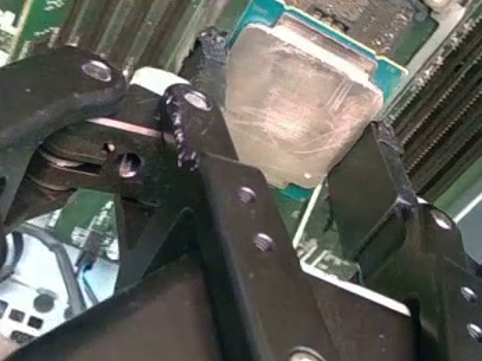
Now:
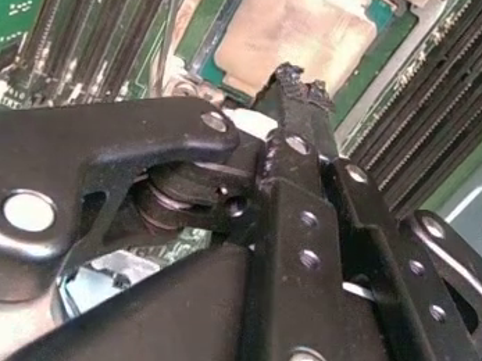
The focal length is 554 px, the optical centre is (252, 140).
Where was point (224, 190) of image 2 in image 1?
moved
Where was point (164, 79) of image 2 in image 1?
hidden
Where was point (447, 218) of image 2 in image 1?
[457, 217]
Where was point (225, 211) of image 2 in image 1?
moved
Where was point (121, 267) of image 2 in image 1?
hidden
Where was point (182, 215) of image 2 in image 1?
moved
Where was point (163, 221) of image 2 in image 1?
moved
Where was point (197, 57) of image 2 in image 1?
hidden
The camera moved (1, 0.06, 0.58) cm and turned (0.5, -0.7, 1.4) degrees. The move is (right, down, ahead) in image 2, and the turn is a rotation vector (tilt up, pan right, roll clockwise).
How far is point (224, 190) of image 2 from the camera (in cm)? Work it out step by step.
Same point in image 1: it moved, so can't triangulate
Depth by eye ≈ 11.0 cm
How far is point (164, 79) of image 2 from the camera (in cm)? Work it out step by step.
Same point in image 1: hidden, so can't triangulate
Depth by eye ≈ 19.2 cm
